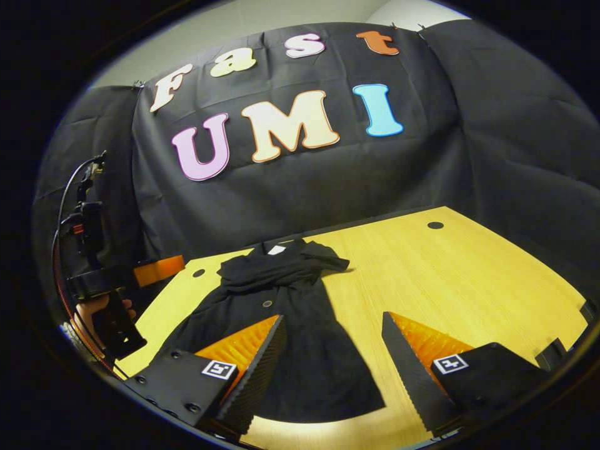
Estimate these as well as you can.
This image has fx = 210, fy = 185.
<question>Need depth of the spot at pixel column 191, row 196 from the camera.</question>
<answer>Its depth is about 0.882 m.</answer>
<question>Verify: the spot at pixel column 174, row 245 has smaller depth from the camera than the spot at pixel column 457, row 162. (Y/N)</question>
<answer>N</answer>
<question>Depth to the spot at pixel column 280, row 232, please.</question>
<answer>The spot at pixel column 280, row 232 sits about 0.911 m away.</answer>
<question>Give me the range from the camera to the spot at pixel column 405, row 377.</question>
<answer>About 0.071 m from the camera.</answer>
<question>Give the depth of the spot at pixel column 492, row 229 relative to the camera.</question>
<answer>Its depth is about 0.698 m.</answer>
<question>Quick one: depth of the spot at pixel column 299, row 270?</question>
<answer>0.464 m, roughly.</answer>
